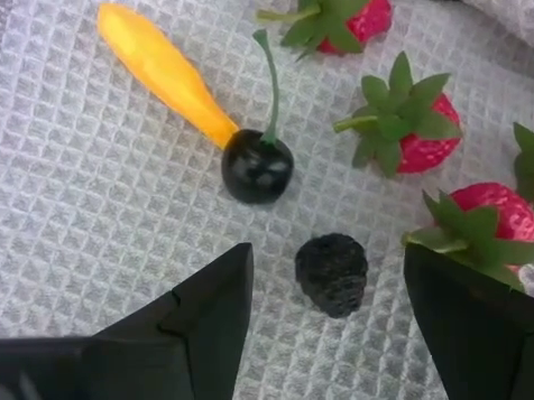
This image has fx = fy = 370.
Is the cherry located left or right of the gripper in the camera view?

left

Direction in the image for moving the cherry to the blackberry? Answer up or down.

down

